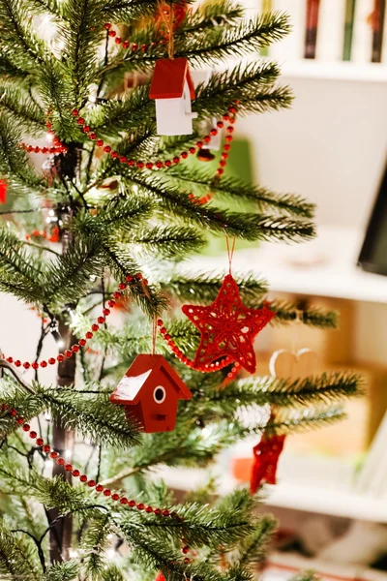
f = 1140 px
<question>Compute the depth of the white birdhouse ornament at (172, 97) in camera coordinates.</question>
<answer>102.1 centimeters from the camera.</answer>
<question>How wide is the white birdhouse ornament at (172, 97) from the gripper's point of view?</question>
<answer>3.9 centimeters, roughly.</answer>
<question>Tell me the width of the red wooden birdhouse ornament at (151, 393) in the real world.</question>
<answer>Just about 7.1 centimeters.</answer>
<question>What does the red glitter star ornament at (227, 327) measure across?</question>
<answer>The red glitter star ornament at (227, 327): about 8.2 centimeters.</answer>
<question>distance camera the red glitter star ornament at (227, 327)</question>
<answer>About 110.8 centimeters.</answer>
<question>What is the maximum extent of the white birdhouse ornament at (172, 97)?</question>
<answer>I make the white birdhouse ornament at (172, 97) about 6.8 centimeters.</answer>
